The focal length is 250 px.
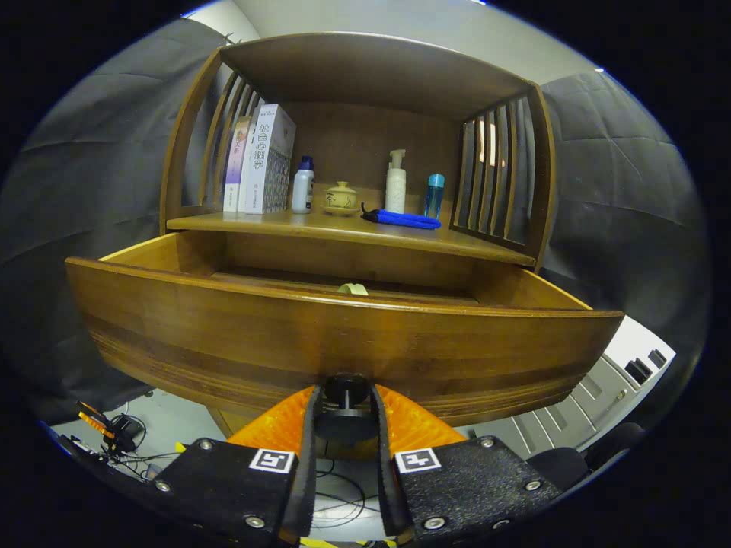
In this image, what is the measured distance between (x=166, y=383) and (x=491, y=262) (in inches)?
19.44

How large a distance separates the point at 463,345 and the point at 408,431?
0.244 ft

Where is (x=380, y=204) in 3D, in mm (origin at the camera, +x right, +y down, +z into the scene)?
(40, -206, 621)

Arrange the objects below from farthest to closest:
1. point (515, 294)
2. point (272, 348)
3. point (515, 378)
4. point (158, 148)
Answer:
point (158, 148), point (515, 294), point (515, 378), point (272, 348)

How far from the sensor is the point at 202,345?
13.2 centimetres

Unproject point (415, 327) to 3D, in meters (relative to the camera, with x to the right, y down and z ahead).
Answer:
(0.028, 0.034, 0.134)

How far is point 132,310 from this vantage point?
12.2cm

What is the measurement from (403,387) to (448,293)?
1.120 ft

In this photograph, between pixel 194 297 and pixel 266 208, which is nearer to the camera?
pixel 194 297

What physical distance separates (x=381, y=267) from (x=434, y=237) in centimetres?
13.4

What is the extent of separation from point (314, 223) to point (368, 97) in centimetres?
45.9

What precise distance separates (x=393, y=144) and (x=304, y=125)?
23.6cm

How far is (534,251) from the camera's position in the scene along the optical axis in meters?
0.319

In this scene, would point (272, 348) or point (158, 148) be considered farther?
point (158, 148)

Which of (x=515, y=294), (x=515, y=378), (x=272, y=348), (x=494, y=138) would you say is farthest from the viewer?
(x=494, y=138)

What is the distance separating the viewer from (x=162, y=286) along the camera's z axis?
119 mm

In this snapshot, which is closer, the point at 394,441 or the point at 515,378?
the point at 394,441

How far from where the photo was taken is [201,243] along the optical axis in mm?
337

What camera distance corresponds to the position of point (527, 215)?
362mm

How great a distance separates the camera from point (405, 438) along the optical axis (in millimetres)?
78

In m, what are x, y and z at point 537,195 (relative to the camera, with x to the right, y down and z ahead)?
(0.272, -0.143, 0.302)

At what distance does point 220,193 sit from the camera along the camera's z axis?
0.401 metres

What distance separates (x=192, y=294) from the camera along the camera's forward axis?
12.2 cm
